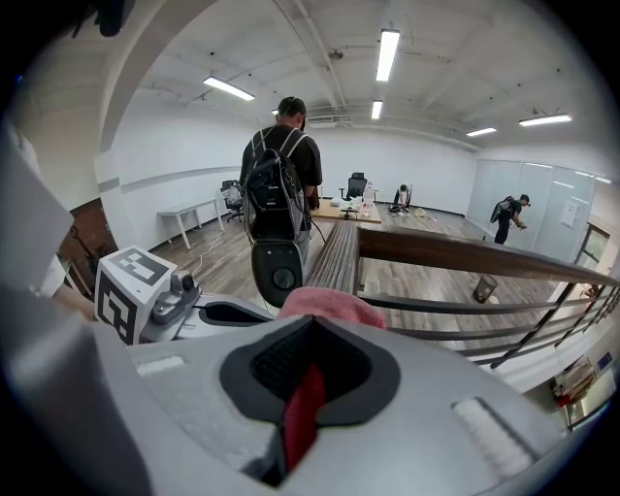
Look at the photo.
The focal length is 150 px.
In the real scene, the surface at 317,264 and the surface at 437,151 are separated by 20.2 ft, point to point.
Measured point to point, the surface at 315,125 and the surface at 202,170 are 12.5 ft apart.
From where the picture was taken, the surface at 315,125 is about 13.6 ft away.
